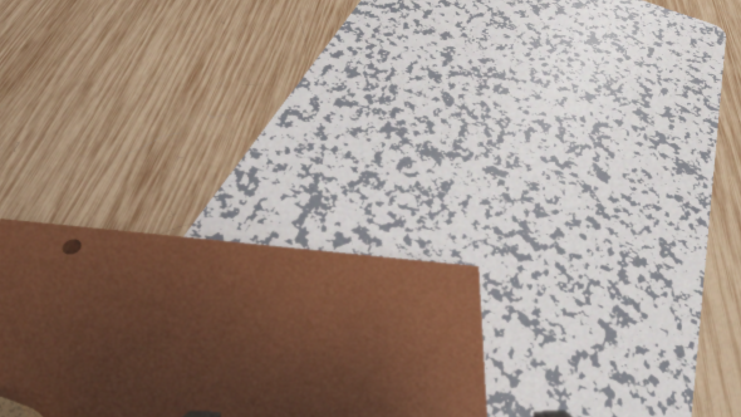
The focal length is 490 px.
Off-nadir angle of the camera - 34 degrees
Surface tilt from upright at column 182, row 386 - 90 degrees
